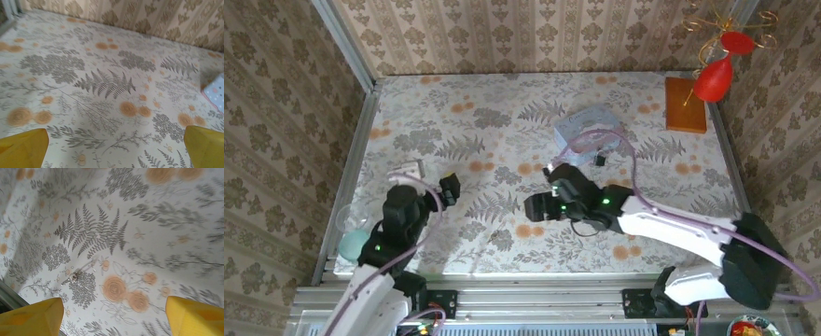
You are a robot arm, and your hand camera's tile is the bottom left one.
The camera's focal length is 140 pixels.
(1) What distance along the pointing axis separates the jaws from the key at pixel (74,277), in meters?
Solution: 0.136 meters.
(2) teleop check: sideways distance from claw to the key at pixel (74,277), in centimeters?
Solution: Left 6.9 centimeters.
